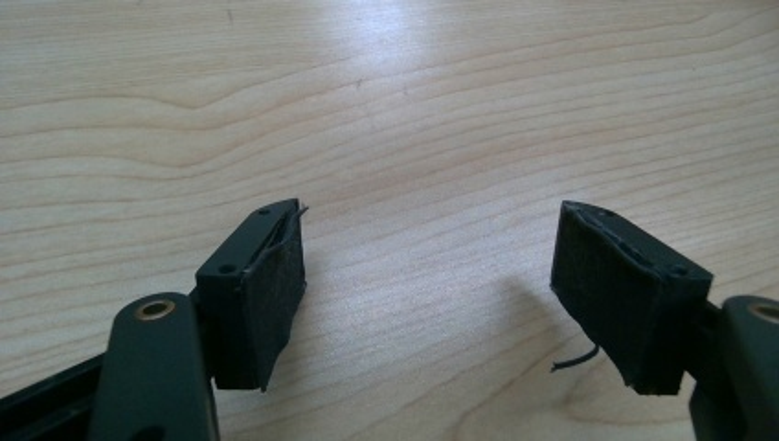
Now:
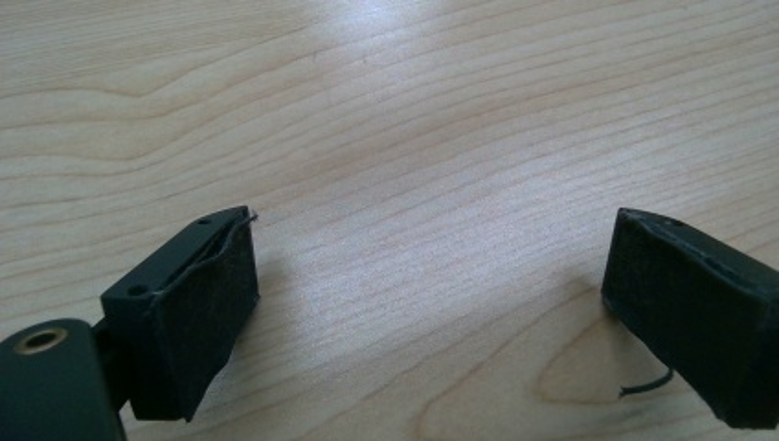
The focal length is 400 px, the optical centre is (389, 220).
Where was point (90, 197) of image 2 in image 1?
[145, 199]
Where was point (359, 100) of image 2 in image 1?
[400, 128]
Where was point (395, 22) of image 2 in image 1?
[435, 60]
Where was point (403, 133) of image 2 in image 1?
[441, 161]
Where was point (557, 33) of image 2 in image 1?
[581, 82]
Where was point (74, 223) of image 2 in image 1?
[128, 223]
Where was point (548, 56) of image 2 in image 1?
[573, 101]
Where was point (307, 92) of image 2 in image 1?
[353, 117]
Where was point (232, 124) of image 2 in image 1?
[281, 141]
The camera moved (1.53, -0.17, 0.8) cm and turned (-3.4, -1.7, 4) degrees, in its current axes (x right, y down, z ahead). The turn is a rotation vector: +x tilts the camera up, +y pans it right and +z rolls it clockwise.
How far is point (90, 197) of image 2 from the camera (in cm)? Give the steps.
Same point in image 1: (145, 199)
Lens distortion: small
Without the rotation = (145, 199) rotated by (3.4, 1.7, -4) degrees = (158, 192)
Disparity in x = 158 - 90 = 68 px
Pixels from centre = 158 - 389 = -231 px
Depth = (focal length * move right - pixels from centre * move ahead) / disparity = (400 * 1.53 - (-231) * 0.8) / 68 = (612 - (-184.8)) / 68 = 796.8 / 68 = 11.7 cm
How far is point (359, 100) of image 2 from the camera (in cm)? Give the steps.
Same point in image 1: (400, 128)
Lens distortion: small
Without the rotation = (400, 128) rotated by (3.4, 1.7, -4) degrees = (405, 102)
Disparity in x = 405 - 359 = 46 px
Pixels from centre = 405 - 389 = 16 px
Depth = (focal length * move right - pixels from centre * move ahead) / disparity = (400 * 1.53 - 16 * 0.8) / 46 = (612 - 12.8) / 46 = 599.2 / 46 = 13.0 cm
